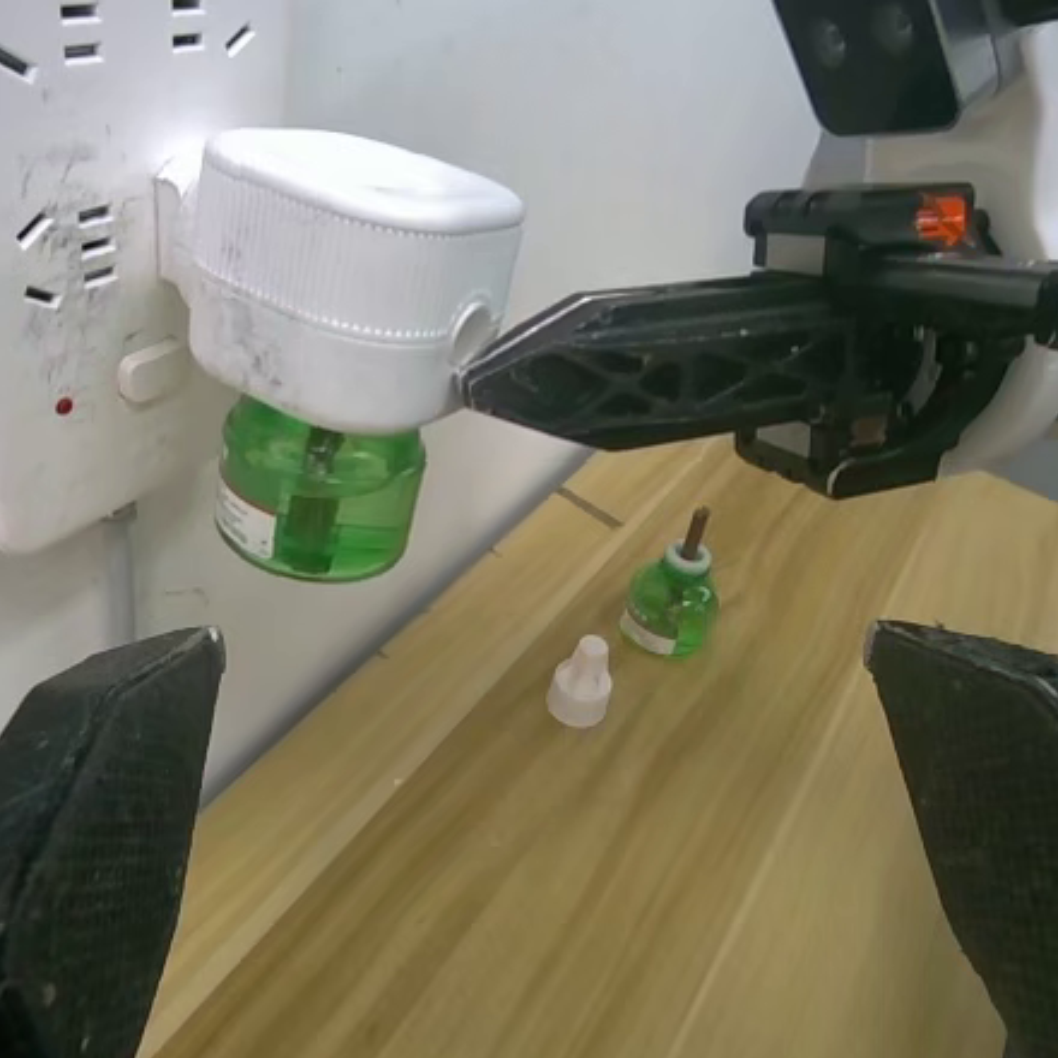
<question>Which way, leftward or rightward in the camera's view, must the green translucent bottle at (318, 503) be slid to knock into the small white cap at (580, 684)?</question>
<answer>rightward</answer>
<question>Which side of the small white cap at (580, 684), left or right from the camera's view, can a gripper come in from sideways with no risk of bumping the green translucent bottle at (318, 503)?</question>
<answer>right</answer>
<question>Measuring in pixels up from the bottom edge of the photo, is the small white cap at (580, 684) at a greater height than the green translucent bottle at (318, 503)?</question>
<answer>no</answer>
